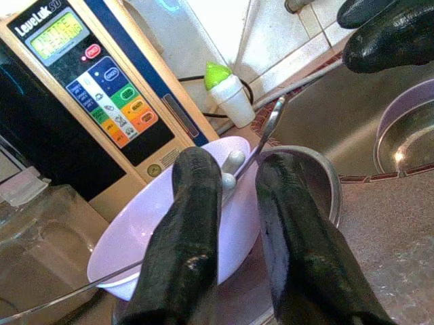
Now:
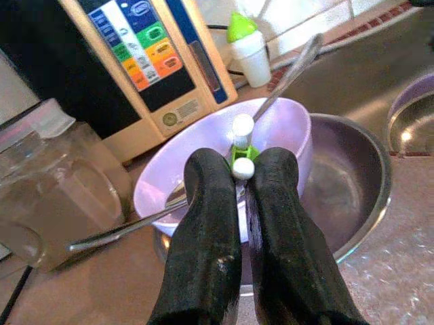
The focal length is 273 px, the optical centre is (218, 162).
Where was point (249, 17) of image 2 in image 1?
[227, 63]
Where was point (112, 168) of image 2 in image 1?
[96, 227]
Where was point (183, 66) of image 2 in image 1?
[159, 119]
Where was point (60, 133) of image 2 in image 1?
[30, 199]
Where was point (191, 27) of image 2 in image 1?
[161, 83]
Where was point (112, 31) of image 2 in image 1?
[88, 98]
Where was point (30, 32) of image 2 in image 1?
[17, 110]
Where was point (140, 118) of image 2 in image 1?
[124, 173]
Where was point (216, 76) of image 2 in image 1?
[193, 123]
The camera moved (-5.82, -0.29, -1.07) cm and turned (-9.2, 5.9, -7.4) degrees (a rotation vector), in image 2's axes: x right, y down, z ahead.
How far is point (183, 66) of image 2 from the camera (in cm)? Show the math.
Same point in image 1: (159, 119)
Lens distortion: small
Without the rotation = (159, 119) rotated by (9.2, -5.9, 7.4) degrees = (135, 61)
Disparity in x = 135 − 183 = -48 px
Pixels from centre = 135 − 218 = -83 px
Depth = (focal length × move right − pixels from centre × move ahead) / disparity = (273 × (-5.82) − (-83) × (-1.07)) / (-48) = (-1588.86 − 88.81) / (-48) = -1677.67 / (-48) = 35.0 cm
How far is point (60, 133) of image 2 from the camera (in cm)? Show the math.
Same point in image 1: (30, 199)
Lens distortion: small
Without the rotation = (30, 199) rotated by (9.2, -5.9, 7.4) degrees = (-15, 128)
Disparity in x = -15 − 60 = -75 px
Pixels from centre = -15 − 218 = -233 px
Depth = (focal length × move right − pixels from centre × move ahead) / disparity = (273 × (-5.82) − (-233) × (-1.07)) / (-75) = (-1588.86 − 249.31) / (-75) = -1838.17 / (-75) = 24.5 cm
